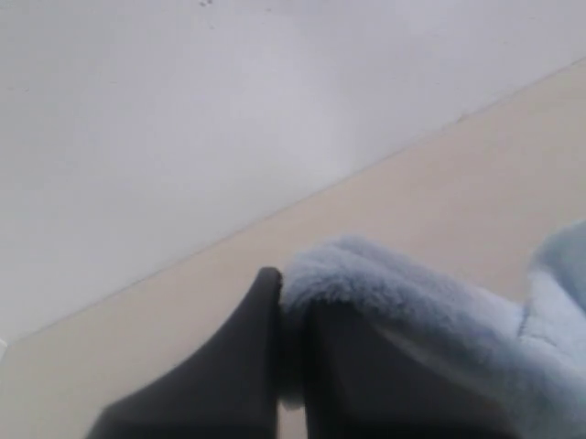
> Say the depth of the spot at pixel (343, 414).
5.3 cm
> Depth estimate for the spot at pixel (55, 36), please.
51.1 cm
> Which has the lower depth value, the spot at pixel (244, 88) or the spot at pixel (520, 251)?
The spot at pixel (520, 251)
> Estimate the camera's range to the spot at pixel (151, 262).
72.7 cm
> How far is the spot at pixel (364, 189) from me, looking through this camera?
68.6 cm
> What distance is the spot at pixel (35, 371) from the camera at?
67.6 cm
